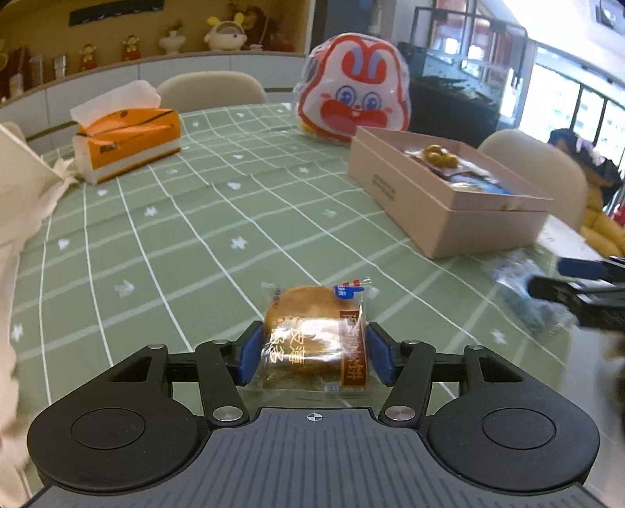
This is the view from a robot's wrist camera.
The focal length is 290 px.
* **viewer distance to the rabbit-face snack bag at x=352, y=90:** 43 cm.
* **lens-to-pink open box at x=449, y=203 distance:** 22 cm.
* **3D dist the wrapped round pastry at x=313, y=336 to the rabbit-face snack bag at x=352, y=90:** 44 cm.
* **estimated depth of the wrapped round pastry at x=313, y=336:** 14 cm.
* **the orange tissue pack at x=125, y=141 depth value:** 31 cm.
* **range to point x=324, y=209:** 29 cm.
